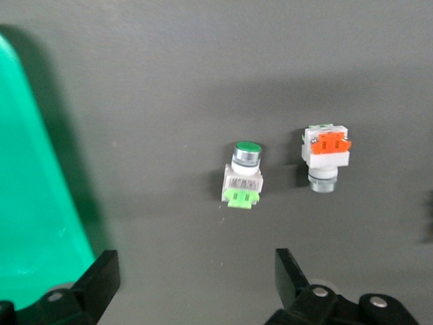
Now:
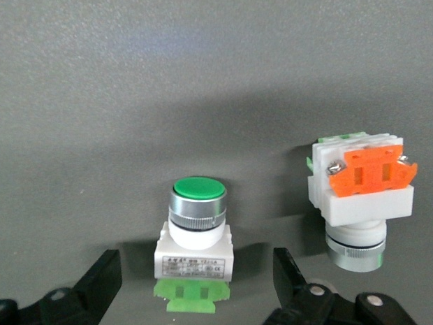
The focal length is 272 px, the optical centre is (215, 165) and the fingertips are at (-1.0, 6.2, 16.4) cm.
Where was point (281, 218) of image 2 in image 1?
[286, 165]
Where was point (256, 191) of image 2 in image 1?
[274, 150]
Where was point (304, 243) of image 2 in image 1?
[296, 179]
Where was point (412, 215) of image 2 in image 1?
[348, 165]
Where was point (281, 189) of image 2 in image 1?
[287, 150]
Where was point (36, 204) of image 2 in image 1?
[150, 151]
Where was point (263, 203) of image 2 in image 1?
[277, 157]
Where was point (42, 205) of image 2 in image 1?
[154, 152]
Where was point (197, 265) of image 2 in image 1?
[246, 183]
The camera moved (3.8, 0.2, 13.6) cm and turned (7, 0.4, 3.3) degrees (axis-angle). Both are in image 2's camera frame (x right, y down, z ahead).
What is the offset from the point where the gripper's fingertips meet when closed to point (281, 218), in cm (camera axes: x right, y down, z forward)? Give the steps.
In image 1: (286, 165)
Lens distortion: small
Without the rotation = (286, 165) rotated by (-7, -0.4, -3.3) degrees = (285, 194)
Parallax in y = 194 − 218 = -24 px
Pixels from centre = 194 − 165 = 29 px
Depth = (focal length × move down − pixels from centre × move ahead) / parallax = (272 × 0.2 − 29 × 13.6) / (-24) = (54.4 − 394.4) / (-24) = -340 / (-24) = 14.2 cm
Right of the camera = (x − centre x) × depth / focal length = (281 − 215) × 14.2 / 272 = 3.4 cm
Down from the camera = (y − centre y) × depth / focal length = (218 − 165) × 14.2 / 272 = 2.8 cm
Offset = (right, down, depth) − fingertips = (3.4, 2.8, 14.2) − (-1.0, 6.2, 16.4) = (4.4, -3.4, -2.2) cm
Between the fingers? no
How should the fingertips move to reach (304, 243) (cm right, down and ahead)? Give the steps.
In image 1: (296, 179)
Lens distortion: small
Without the rotation = (296, 179) rotated by (-7, -0.4, -3.3) degrees = (297, 208)
Parallax in y = 208 − 243 = -35 px
Pixels from centre = 208 − 165 = 43 px
Depth = (focal length × move down − pixels from centre × move ahead) / parallax = (272 × 0.2 − 43 × 13.6) / (-35) = (54.4 − 584.8) / (-35) = -530.4 / (-35) = 15.2 cm
Right of the camera = (x − centre x) × depth / focal length = (304 − 215) × 15.2 / 272 = 5.0 cm
Down from the camera = (y − centre y) × depth / focal length = (243 − 165) × 15.2 / 272 = 4.4 cm
Offset = (right, down, depth) − fingertips = (5.0, 4.4, 15.2) − (-1.0, 6.2, 16.4) = (6.0, -1.8, -1.2) cm
Between the fingers? no
